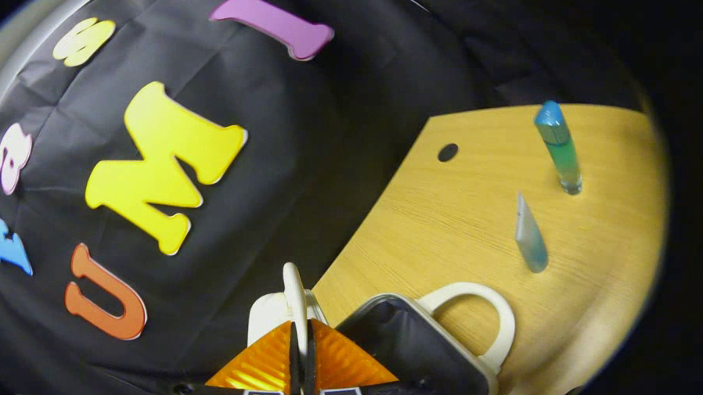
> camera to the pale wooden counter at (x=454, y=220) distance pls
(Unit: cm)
About 38.6 cm.
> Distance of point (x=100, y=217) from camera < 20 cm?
No.
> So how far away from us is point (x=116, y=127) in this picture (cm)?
About 34.5 cm.
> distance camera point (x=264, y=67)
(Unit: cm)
About 45.6 cm.
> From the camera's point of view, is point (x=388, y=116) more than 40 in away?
No.
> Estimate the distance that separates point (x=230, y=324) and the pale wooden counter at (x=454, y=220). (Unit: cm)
About 57.4 cm.
